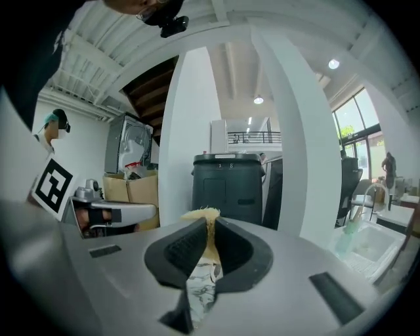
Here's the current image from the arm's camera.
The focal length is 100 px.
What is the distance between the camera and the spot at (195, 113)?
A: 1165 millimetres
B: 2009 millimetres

A

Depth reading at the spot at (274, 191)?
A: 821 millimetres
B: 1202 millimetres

A

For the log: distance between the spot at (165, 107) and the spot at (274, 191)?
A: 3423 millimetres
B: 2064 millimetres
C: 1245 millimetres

C

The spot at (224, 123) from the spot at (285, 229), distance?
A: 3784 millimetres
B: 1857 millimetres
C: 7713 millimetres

B

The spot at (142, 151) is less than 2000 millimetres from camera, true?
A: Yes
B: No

A

